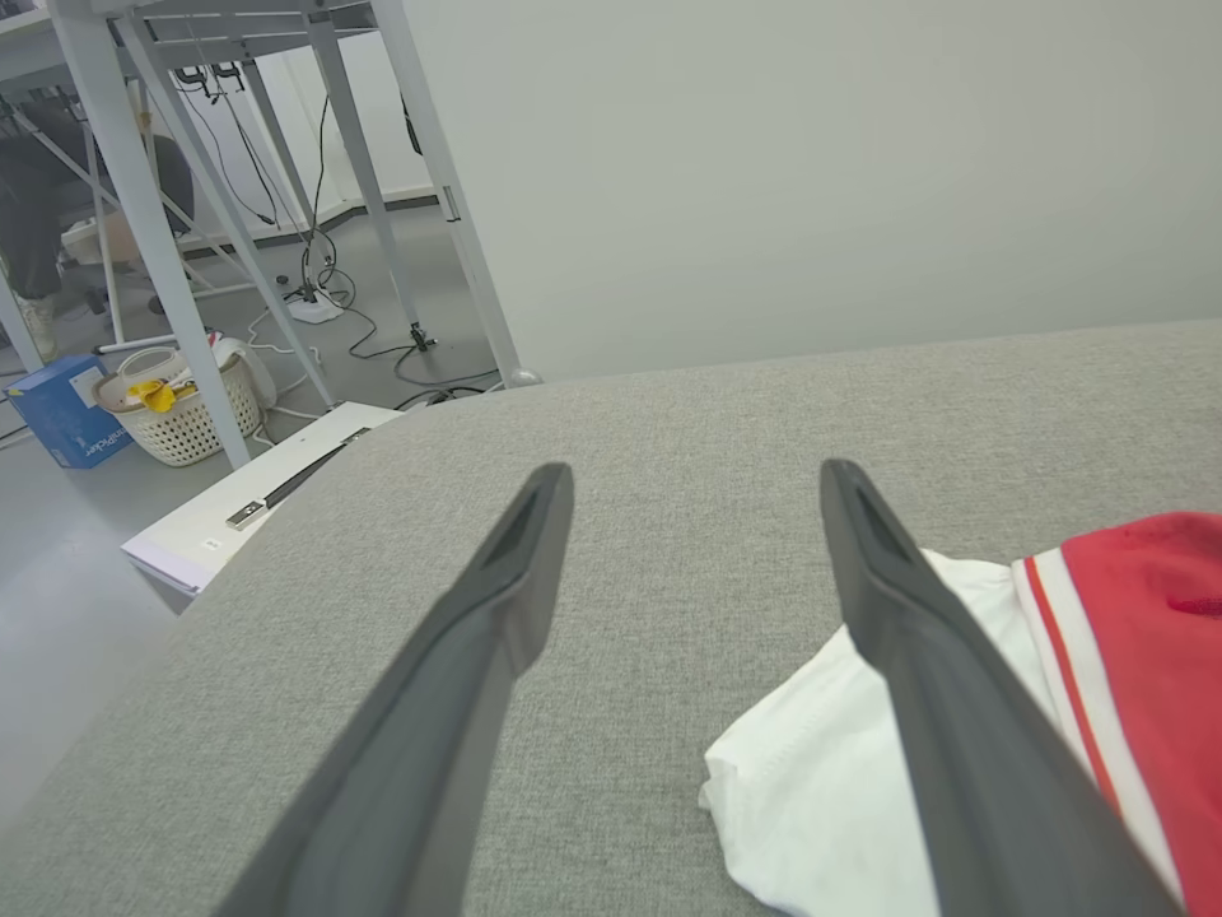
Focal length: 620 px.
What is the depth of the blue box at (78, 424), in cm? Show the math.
Real span: about 19.4 cm
Edge pixels: (47, 366), (99, 461)
Span in the image = sqrt((99 - 47)^2 + (461 - 366)^2) = 108 px
Depth = focal length * real span / span in the image = 620 * 19.4 / 108 = 111.4 cm
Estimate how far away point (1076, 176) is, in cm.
49.4
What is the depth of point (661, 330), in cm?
63.5
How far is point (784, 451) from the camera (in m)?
0.30
